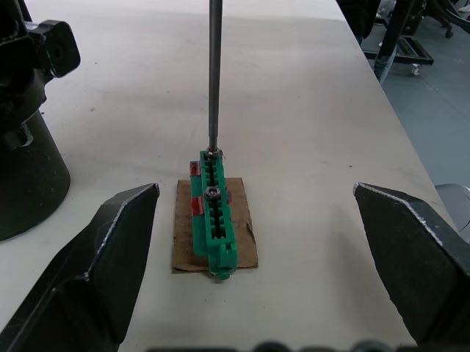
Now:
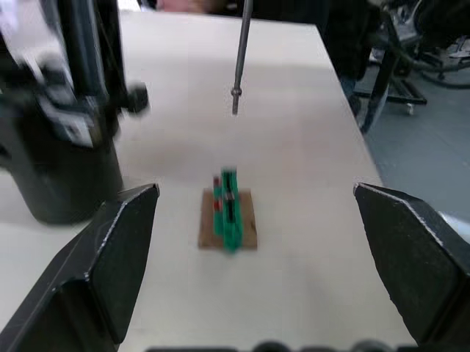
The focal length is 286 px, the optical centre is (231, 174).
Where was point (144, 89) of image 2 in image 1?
[60, 25]
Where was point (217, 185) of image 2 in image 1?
[195, 176]
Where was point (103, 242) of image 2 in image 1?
on the gripper
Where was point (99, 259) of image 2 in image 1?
on the gripper
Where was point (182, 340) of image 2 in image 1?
out of view
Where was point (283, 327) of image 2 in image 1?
out of view
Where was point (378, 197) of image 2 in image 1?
on the gripper
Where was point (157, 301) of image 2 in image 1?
out of view
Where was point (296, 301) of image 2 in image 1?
out of view
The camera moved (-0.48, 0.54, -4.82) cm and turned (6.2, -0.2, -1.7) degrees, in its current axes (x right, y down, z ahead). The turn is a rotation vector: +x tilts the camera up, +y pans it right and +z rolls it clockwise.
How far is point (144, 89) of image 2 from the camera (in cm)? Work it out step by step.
In image 1: (60, 25)
Lens distortion: small
With the camera's turn undone = (60, 25) rotated by (-6.2, 0.2, 1.7) degrees = (73, 58)
Parallax in x = 73 - 144 = -71 px
Pixels from centre = 73 - 231 = -158 px
Depth = (focal length * move right - pixels from centre * move ahead) / parallax = (286 * (-0.48) - (-158) * (-4.82)) / (-71) = (-137.28 - 761.56) / (-71) = -898.84 / (-71) = 12.7 cm
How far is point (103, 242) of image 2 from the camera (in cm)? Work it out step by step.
In image 1: it moves with the camera, so can't triangulate
Estimated depth ~ 6.3 cm
